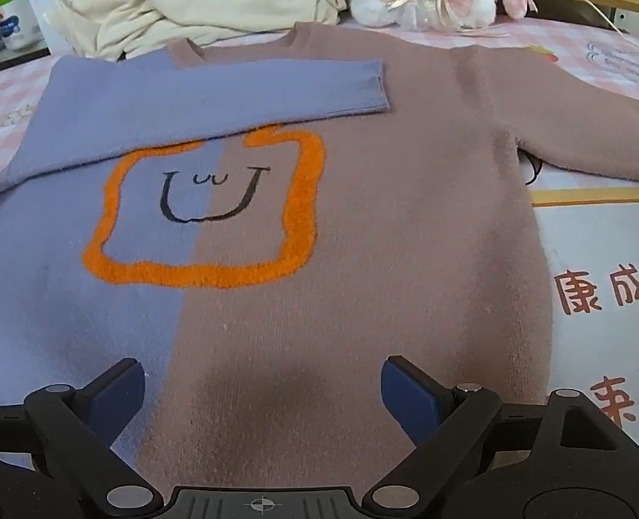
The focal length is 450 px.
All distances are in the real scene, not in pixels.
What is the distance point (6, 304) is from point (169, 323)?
110 mm

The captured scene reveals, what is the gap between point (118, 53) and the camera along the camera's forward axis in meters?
0.421

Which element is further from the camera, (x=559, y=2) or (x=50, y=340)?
(x=559, y=2)

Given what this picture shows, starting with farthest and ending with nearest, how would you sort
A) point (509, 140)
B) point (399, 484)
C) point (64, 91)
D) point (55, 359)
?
point (64, 91) → point (509, 140) → point (55, 359) → point (399, 484)

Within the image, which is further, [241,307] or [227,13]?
[227,13]

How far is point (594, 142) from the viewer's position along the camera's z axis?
0.281m

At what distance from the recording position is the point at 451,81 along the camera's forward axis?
331 millimetres

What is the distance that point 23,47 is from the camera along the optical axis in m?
0.525

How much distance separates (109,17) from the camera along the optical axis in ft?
1.384

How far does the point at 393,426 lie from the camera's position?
17.2 centimetres

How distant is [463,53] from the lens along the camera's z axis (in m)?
0.361

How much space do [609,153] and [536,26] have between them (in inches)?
10.10

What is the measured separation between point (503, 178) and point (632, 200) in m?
0.105

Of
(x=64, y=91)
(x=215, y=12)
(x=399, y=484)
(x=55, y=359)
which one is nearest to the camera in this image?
(x=399, y=484)

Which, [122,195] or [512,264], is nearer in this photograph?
[512,264]

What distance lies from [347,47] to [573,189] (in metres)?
0.221

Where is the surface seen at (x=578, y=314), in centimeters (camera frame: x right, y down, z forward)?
(13.3, 2.8, 20.4)

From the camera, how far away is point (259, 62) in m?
0.360

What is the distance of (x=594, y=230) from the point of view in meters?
0.238

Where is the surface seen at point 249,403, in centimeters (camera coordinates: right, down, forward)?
(-2.8, 6.0, 18.0)

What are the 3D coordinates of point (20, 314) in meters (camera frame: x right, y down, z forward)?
(-0.166, 0.032, 0.212)

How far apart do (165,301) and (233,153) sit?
12.0 centimetres

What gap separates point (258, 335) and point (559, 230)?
0.590 feet
